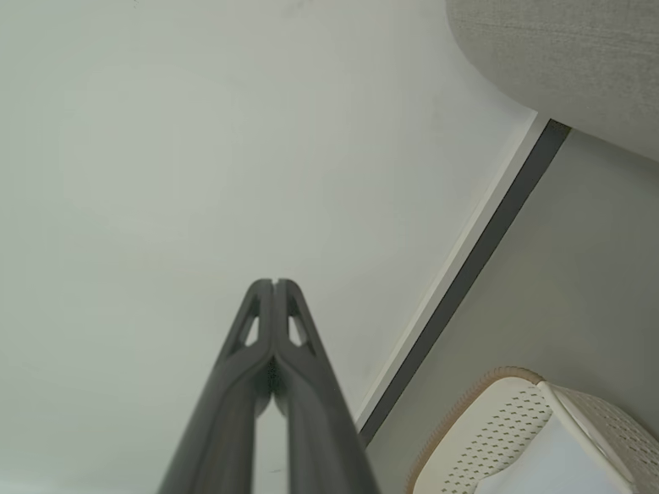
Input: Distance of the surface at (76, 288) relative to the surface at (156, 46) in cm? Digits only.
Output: 38.6
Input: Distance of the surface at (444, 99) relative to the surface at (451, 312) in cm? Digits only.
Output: 38.1
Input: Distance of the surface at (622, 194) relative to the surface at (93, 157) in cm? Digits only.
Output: 69.0
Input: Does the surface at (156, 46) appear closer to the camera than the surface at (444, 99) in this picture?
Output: Yep.
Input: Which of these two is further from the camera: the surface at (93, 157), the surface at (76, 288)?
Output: surface at (76, 288)
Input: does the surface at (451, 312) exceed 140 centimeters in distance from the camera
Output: Nope.
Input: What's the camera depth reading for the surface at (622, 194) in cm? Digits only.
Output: 55.7
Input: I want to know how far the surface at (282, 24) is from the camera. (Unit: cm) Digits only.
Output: 49.8
